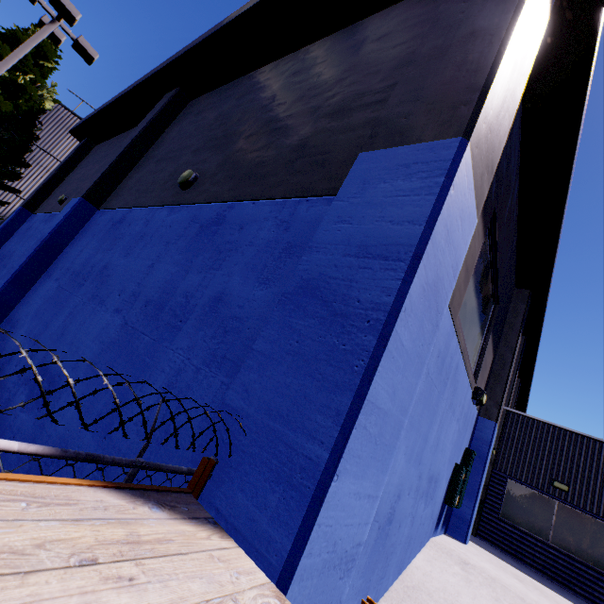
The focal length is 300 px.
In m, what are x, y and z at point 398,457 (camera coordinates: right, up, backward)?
(1.29, -2.07, -4.02)

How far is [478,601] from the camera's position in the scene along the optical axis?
17.3ft

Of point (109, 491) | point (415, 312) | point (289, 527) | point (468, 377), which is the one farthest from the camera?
point (468, 377)

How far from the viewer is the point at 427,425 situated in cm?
492

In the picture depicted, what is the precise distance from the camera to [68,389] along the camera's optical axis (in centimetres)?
435

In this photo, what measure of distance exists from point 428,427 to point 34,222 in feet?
57.7

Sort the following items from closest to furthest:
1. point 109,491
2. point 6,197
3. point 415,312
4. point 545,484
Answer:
point 109,491 → point 415,312 → point 545,484 → point 6,197

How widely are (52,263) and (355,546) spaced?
10.1 metres

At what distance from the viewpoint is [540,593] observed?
7156mm

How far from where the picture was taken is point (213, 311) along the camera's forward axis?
3594 millimetres

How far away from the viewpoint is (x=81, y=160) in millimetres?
16391

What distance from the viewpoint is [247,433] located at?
75.4 inches

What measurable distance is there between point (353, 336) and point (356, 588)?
146 inches

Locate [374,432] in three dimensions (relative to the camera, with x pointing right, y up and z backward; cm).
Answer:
(45, -82, -189)

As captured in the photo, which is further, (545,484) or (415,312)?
(545,484)

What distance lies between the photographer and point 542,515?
11.0m

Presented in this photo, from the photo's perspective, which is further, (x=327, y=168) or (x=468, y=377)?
(x=468, y=377)

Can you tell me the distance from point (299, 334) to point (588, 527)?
14777 millimetres

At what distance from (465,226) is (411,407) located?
164cm

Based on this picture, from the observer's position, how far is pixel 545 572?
1018 centimetres

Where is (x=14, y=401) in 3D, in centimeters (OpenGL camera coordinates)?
(-478, -166, -503)

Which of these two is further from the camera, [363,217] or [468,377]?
[468,377]

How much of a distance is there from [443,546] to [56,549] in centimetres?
847
